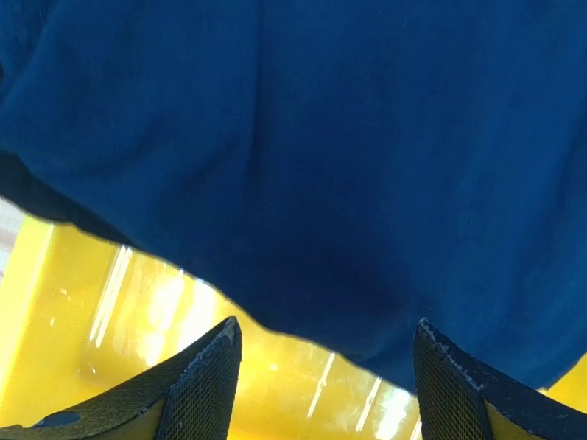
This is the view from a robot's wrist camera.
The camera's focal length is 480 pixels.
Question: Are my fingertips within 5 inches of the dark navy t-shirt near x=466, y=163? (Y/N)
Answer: Y.

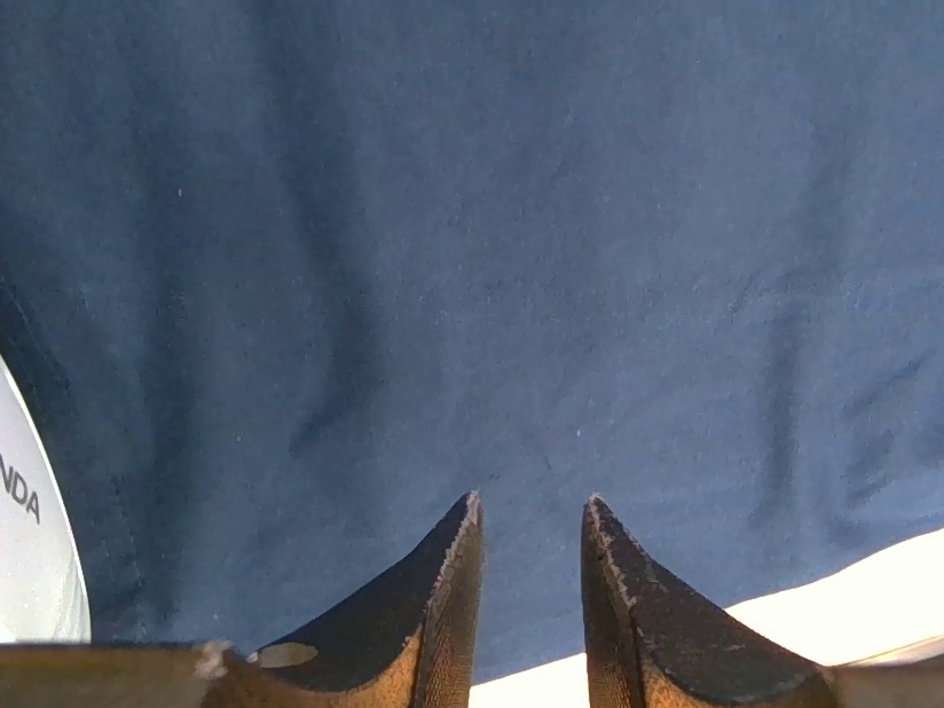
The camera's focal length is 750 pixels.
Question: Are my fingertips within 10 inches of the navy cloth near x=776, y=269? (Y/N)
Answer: Y.

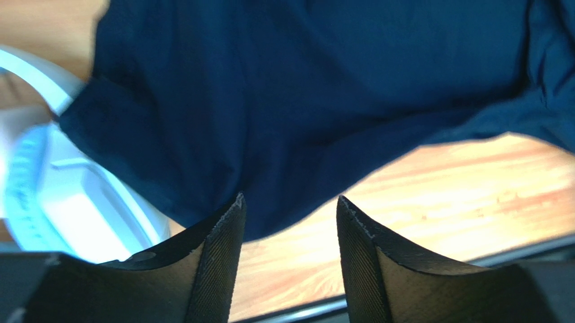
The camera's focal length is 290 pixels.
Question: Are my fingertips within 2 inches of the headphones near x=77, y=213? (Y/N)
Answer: N.

